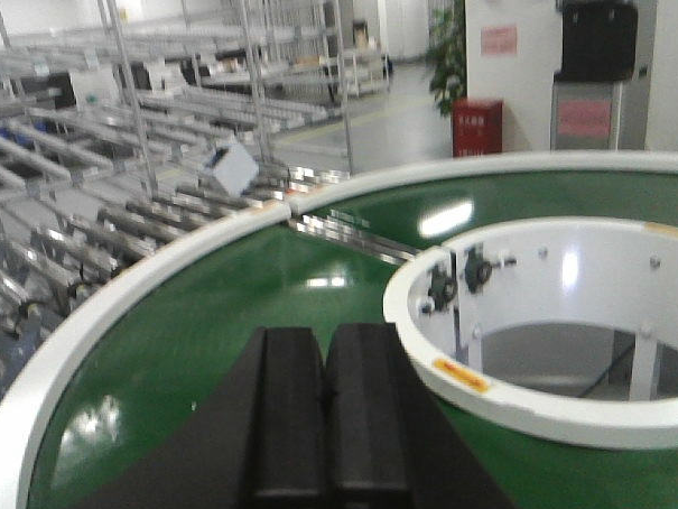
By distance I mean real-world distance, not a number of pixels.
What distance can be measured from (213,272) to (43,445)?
48.3 cm

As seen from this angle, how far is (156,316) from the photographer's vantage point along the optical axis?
1015mm

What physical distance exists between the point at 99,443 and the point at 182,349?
0.679ft

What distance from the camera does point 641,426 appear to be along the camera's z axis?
612mm

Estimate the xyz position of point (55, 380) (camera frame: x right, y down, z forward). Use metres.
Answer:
(-0.428, 0.190, 0.840)

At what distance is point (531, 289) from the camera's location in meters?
1.168

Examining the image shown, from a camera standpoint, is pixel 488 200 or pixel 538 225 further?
pixel 488 200

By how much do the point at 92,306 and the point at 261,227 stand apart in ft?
1.503

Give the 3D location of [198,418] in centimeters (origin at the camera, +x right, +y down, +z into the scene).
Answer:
(-2.2, 2.6, 9.0)

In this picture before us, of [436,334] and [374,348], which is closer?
[374,348]

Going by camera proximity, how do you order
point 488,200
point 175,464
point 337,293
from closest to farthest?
point 175,464 → point 337,293 → point 488,200

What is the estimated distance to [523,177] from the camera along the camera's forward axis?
4.979 feet

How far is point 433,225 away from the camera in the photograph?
127.4 centimetres

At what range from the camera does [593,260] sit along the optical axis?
3.678 ft

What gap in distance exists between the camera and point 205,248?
125.7 cm

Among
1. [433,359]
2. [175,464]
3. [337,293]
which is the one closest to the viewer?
[175,464]

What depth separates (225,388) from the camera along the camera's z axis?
0.321ft

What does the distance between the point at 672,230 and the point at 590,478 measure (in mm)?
630

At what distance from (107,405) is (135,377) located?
6.3 centimetres

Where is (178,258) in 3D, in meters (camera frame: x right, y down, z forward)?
(-0.348, 0.008, 1.195)

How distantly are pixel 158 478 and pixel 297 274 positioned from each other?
1.046 metres

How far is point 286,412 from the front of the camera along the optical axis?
0.095 m
